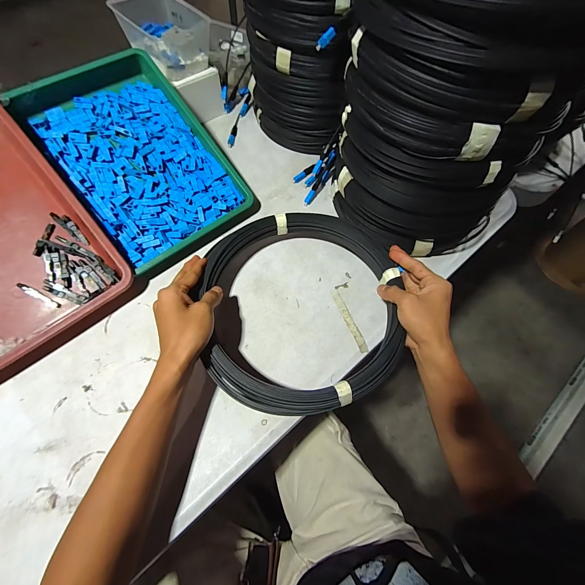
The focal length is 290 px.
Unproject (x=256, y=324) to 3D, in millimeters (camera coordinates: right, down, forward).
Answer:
(-53, 46, 419)

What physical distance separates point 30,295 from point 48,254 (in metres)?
0.063

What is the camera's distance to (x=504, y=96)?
271mm

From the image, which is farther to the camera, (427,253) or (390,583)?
(427,253)

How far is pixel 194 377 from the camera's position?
376 mm

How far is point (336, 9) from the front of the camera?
0.389m

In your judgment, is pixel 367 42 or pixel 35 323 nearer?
pixel 367 42

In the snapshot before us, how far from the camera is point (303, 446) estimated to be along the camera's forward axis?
1.681ft

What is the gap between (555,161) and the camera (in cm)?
58.7

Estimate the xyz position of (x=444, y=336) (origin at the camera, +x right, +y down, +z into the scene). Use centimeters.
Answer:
(17.6, 5.0, 33.2)

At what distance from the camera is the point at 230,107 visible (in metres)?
0.634

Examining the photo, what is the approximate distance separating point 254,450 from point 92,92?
60.3 cm

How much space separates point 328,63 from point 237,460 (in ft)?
1.900

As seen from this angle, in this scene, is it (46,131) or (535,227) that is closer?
(46,131)

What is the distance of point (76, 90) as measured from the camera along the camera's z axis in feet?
1.512

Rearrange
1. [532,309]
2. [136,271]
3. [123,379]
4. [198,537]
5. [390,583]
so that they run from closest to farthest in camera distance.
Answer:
[390,583] < [123,379] < [136,271] < [198,537] < [532,309]

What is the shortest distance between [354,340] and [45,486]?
0.406m

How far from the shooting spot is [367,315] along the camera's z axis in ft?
1.407

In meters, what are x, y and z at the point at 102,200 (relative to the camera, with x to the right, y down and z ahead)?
(-0.293, -0.142, 0.444)

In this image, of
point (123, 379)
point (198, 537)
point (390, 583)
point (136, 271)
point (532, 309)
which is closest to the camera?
point (390, 583)

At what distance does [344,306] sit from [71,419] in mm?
385

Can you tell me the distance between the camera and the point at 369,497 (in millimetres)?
459

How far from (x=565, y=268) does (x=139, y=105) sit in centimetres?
170.0
